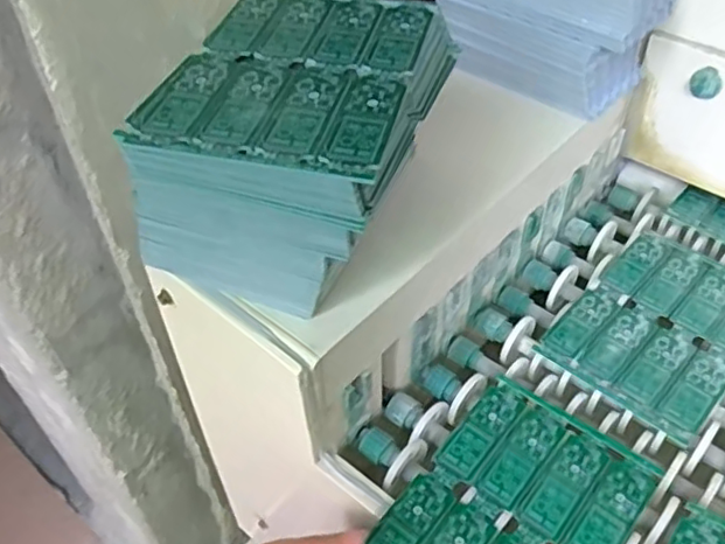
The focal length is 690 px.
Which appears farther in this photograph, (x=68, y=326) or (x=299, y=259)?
(x=68, y=326)

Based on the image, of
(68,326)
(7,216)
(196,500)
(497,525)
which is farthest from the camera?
(196,500)

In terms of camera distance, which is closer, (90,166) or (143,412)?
(90,166)

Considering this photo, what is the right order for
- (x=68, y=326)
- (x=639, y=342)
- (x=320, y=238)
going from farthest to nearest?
(x=68, y=326) > (x=639, y=342) > (x=320, y=238)

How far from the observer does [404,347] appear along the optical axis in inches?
18.70

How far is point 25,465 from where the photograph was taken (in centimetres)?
175.5

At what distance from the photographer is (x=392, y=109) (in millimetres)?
336

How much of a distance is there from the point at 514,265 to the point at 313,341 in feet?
0.761

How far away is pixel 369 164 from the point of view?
1.003ft

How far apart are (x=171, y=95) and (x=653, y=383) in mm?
365

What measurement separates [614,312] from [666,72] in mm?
213

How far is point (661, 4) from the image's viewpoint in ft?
1.691

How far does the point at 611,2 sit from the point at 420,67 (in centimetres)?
20.1

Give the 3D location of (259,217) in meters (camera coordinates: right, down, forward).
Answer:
(-0.051, -0.027, 0.344)

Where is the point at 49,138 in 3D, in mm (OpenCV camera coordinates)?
(-295, -126, 654)

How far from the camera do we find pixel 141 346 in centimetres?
89.6

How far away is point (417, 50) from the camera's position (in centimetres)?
37.7

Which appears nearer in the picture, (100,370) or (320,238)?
(320,238)

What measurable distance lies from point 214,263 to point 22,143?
338mm

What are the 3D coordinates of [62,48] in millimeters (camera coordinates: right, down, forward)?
(-261, -195, 605)

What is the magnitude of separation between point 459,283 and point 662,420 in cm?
16.4

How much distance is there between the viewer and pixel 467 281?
0.505 meters

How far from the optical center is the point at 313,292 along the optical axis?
0.389 meters
